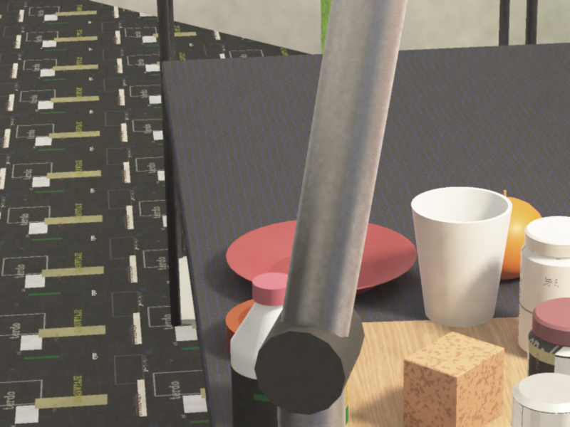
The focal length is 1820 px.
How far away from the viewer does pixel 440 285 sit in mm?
1584

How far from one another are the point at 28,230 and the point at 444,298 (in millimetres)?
2063

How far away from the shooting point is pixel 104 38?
4811 mm

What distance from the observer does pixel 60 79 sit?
4.474m

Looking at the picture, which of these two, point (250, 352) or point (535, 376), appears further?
point (250, 352)

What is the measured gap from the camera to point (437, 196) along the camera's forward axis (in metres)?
1.624

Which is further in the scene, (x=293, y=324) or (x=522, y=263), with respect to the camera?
(x=522, y=263)

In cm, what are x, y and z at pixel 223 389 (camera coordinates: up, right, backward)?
(-14.5, -5.1, -149.4)

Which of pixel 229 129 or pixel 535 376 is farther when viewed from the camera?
pixel 229 129

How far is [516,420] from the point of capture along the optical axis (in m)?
1.190

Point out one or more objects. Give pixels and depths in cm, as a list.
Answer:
- cup [460, 252]: 156.2 cm

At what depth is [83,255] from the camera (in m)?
3.428

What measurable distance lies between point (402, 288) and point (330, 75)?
0.593 metres

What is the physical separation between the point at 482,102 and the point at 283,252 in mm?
533

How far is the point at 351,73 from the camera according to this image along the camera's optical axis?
3.620ft

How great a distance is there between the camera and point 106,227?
3557 mm

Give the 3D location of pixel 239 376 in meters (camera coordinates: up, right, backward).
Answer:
(-0.118, -0.033, -1.312)

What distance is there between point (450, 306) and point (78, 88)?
2.909 m
